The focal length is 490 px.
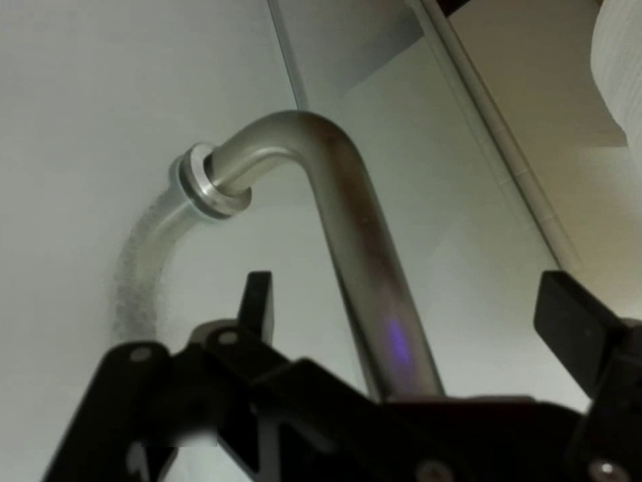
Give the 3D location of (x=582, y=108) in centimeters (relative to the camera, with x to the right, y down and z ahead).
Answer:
(49.0, -25.0, 92.9)

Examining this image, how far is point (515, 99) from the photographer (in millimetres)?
1022

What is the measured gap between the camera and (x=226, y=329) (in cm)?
11.8

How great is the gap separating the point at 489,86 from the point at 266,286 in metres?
1.062

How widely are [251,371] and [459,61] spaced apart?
1.160m

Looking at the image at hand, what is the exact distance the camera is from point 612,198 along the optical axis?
0.864 meters

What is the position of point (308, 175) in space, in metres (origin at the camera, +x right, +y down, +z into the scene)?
(-0.004, -0.022, 0.162)

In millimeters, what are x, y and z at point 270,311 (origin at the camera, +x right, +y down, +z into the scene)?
(-15, 21, 142)

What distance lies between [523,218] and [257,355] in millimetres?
925

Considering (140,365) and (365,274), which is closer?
(140,365)

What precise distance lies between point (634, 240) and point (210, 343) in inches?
35.53

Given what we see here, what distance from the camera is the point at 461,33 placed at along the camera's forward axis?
1.155 meters

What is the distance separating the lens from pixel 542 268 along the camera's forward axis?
90.4 cm

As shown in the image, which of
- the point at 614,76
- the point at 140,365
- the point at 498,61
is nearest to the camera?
the point at 140,365

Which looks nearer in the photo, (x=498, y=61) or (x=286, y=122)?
(x=286, y=122)

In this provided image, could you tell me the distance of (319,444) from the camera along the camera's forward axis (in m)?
0.081

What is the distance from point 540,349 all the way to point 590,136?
1.324 feet

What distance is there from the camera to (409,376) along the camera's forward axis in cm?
12.3

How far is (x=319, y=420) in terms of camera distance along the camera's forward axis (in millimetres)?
83

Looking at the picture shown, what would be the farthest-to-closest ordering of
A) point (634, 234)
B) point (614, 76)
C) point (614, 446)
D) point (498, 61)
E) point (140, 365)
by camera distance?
1. point (498, 61)
2. point (634, 234)
3. point (614, 76)
4. point (140, 365)
5. point (614, 446)

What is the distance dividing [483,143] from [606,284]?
1.179 ft

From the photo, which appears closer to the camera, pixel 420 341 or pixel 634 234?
pixel 420 341

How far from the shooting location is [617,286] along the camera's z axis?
830mm
